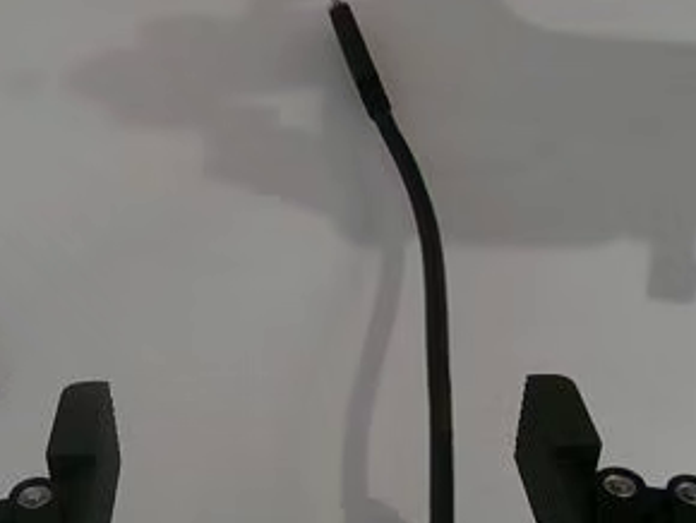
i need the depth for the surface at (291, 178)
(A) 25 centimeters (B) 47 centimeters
(A)
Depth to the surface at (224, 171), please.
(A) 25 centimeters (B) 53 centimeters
(A)
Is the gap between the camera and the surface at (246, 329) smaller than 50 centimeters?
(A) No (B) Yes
(B)
